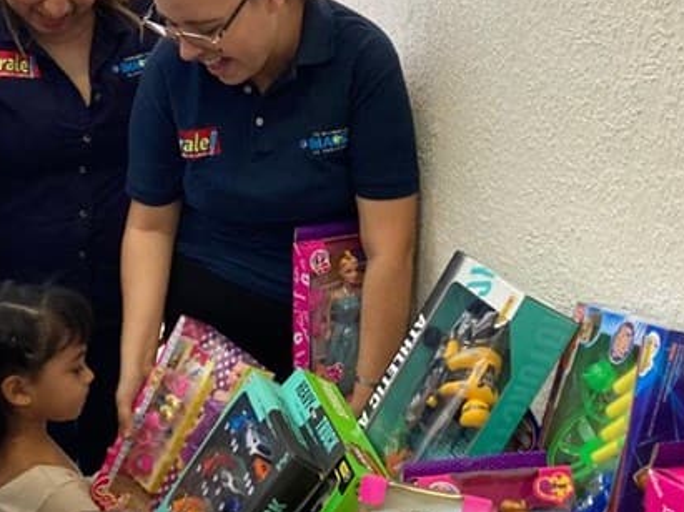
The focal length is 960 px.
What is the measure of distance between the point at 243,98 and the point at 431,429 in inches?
22.8

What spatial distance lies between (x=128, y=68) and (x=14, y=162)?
245mm

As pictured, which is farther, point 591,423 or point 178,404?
point 178,404

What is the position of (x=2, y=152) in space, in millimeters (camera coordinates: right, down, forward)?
(-556, -171, 1550)

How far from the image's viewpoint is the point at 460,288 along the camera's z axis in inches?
42.7

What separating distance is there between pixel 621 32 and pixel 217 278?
0.73m

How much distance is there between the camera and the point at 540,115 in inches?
43.6

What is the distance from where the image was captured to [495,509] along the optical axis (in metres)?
0.75

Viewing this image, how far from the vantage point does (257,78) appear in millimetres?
1360

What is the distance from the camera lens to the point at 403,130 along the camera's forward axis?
1350 mm

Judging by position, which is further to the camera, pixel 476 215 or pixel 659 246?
pixel 476 215

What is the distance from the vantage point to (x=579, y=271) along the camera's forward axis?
1.05 m

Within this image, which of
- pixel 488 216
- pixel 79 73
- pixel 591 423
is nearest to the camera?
pixel 591 423

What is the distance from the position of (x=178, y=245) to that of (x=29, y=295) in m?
0.25

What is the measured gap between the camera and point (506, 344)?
3.24ft

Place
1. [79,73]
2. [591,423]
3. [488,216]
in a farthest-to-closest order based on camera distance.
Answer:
[79,73] → [488,216] → [591,423]

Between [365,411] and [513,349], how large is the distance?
0.71 ft

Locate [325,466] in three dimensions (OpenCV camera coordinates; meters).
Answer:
(-0.02, 0.21, 0.95)

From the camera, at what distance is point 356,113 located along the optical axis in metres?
1.34

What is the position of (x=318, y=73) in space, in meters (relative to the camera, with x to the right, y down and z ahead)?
(-0.03, -0.25, 1.34)

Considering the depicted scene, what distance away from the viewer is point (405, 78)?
1490 millimetres

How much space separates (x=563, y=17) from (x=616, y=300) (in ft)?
0.99
